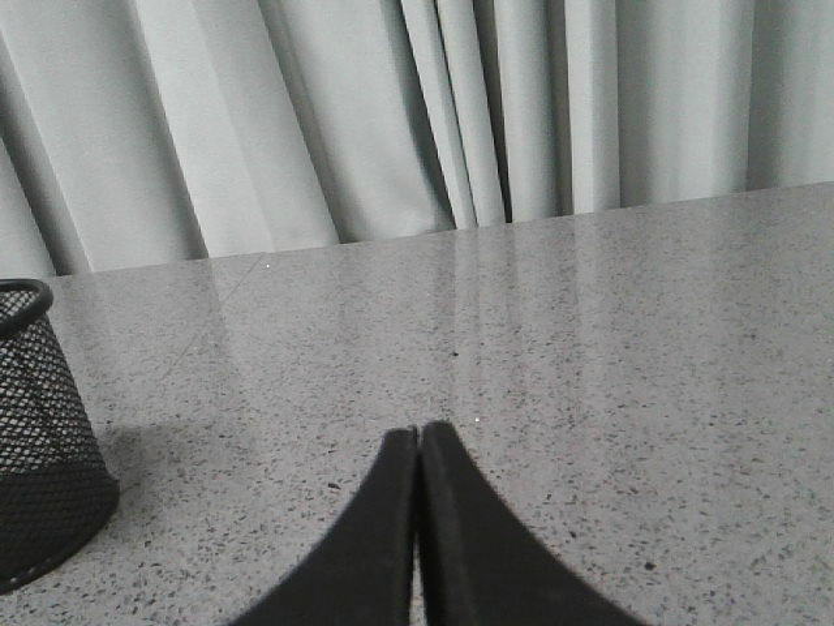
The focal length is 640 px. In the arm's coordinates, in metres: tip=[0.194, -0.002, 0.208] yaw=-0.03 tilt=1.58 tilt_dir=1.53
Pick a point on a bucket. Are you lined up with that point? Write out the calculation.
Bucket: at (41, 444)
Going straight down, the gripper lands: below the image
Gap right in the image ≈ -0.151 m
Gap up in the image ≈ 0.114 m
Image right, in the arm's axes = (cos(yaw), sin(yaw)) = (cos(-0.03), sin(-0.03)) = (1.000, -0.030)
Image up, in the arm's axes = (-sin(yaw), cos(yaw)) = (0.030, 1.000)
Move = gap right * image right + gap up * image up = -0.151 * (1.000, -0.030) + 0.114 * (0.030, 1.000) = (-0.148, 0.119) m
New position = tip + move = (0.194, -0.002) + (-0.148, 0.119) = (0.046, 0.117) m
Length of the move = sqrt((-0.148)^2 + 0.119^2) = 0.190 m
Lined up (within 0.02 m)? 0.190 >= 0.02, so no
